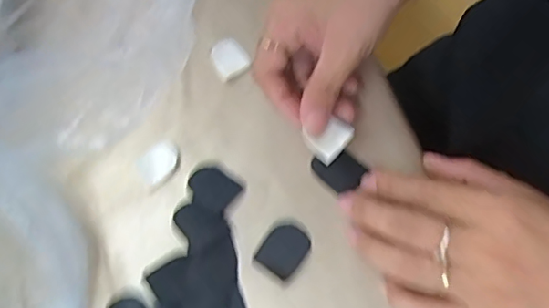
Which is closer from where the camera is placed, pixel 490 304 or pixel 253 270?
pixel 490 304

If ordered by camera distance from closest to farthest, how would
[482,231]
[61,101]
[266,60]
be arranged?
[482,231] → [266,60] → [61,101]

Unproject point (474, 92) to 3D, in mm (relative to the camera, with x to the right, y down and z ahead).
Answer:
(168, -53, 438)

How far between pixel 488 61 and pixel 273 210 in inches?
9.84

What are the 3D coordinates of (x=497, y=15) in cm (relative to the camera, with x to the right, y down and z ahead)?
(20.8, -13.1, 47.8)

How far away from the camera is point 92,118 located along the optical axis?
330mm

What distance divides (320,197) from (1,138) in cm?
19.8

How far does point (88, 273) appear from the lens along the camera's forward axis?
1.048 feet

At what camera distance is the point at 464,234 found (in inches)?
10.56

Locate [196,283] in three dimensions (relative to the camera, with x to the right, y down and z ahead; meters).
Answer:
(-0.047, 0.075, 0.315)

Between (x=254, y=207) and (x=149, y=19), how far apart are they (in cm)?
16.7

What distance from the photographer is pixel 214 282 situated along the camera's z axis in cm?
31.6

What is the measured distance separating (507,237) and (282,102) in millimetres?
139

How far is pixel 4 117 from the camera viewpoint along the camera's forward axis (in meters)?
0.317

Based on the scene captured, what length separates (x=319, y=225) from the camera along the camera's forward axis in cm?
32.5

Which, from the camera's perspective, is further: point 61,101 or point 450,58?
point 450,58

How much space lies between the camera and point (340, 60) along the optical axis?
298mm

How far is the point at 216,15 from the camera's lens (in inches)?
15.36

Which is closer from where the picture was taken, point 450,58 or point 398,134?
point 398,134

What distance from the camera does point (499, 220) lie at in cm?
26.5

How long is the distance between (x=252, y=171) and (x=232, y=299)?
3.13 inches

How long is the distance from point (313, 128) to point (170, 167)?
0.105m

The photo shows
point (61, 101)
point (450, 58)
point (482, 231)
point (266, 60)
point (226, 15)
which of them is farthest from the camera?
point (450, 58)
